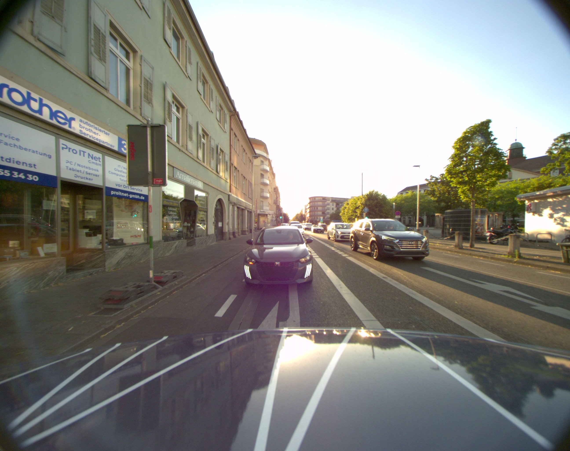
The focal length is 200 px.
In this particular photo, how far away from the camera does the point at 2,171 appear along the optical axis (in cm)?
356

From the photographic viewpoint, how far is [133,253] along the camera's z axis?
648 cm

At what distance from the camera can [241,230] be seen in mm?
23544

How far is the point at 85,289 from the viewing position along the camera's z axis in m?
4.59

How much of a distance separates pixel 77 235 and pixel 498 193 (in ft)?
275

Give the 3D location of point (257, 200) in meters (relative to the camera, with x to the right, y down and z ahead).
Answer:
(-5.59, -5.30, 39.51)

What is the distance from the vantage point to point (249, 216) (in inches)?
1047

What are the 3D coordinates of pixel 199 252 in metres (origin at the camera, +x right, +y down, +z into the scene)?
(-4.53, 1.27, 10.45)

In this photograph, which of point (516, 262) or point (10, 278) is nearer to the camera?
point (10, 278)

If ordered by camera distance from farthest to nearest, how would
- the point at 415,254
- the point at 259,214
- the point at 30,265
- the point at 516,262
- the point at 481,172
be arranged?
the point at 259,214 > the point at 481,172 > the point at 516,262 > the point at 415,254 > the point at 30,265

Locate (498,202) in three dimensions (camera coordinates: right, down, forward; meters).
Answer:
(60.54, -7.09, 57.15)

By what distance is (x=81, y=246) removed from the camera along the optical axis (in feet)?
18.5

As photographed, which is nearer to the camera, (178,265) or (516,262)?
(178,265)

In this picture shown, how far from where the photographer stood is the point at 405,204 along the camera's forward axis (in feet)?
245

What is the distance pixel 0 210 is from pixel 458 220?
27.2m

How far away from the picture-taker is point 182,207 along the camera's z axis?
36.0ft

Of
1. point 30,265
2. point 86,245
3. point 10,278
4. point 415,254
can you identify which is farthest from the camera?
point 415,254

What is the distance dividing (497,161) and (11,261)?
62.6 ft

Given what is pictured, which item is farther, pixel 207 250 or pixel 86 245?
pixel 207 250

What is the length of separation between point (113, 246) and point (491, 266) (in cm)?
1400

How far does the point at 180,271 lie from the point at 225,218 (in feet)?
33.7

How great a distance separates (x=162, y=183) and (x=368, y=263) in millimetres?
7419

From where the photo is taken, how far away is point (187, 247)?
35.2 ft
